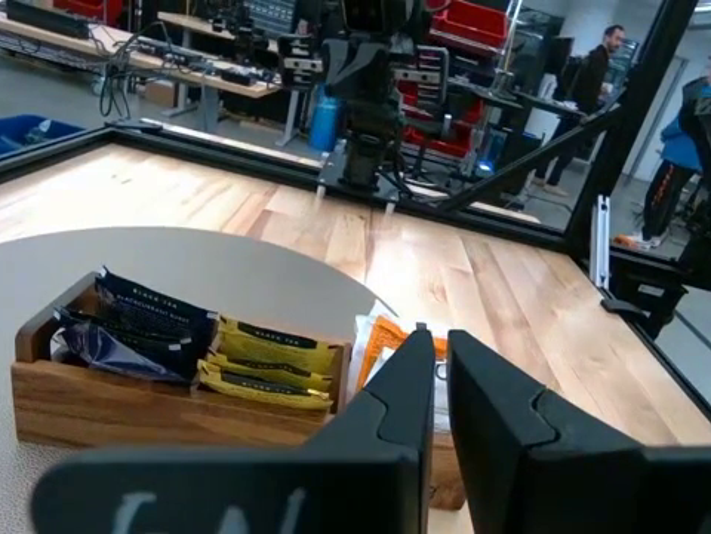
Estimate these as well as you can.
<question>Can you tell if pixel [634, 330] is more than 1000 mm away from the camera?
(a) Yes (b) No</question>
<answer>b</answer>
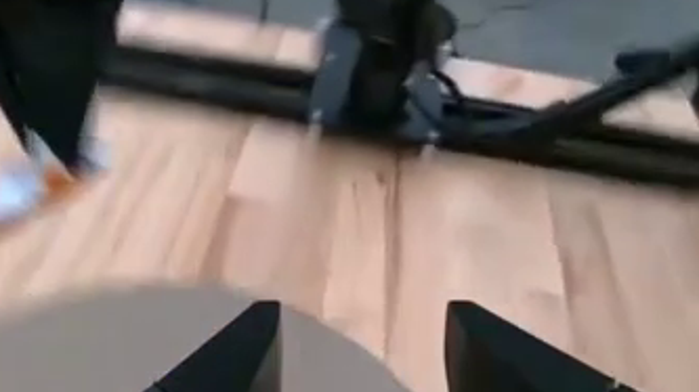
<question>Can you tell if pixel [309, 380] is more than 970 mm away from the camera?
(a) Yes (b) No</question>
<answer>b</answer>
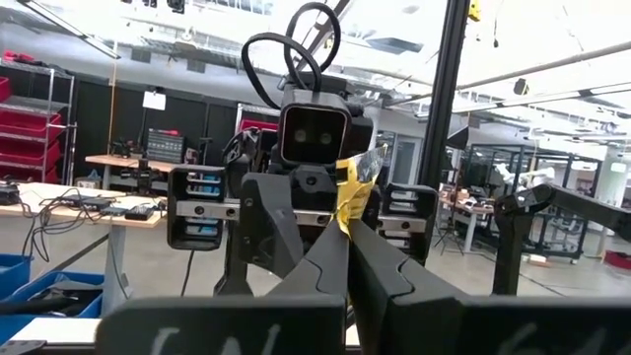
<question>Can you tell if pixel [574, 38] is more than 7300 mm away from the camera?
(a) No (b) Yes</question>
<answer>a</answer>
